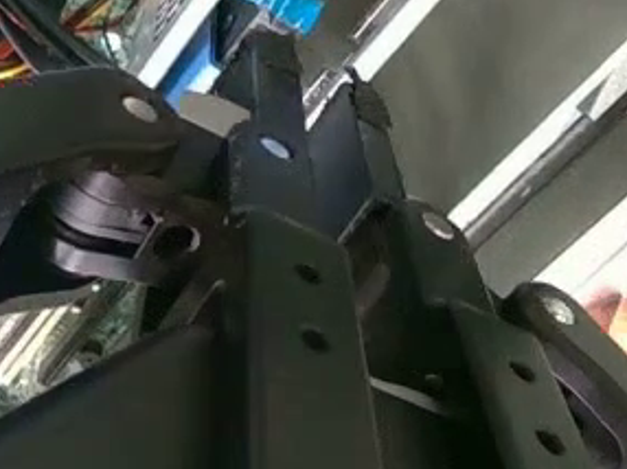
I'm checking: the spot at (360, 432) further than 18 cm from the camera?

No.

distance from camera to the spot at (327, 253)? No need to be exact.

10 cm.

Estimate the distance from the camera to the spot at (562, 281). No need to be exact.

47 cm.

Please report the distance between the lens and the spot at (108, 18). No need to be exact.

28 cm.

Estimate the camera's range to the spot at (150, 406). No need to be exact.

8 cm.

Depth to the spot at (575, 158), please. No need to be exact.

20 cm.

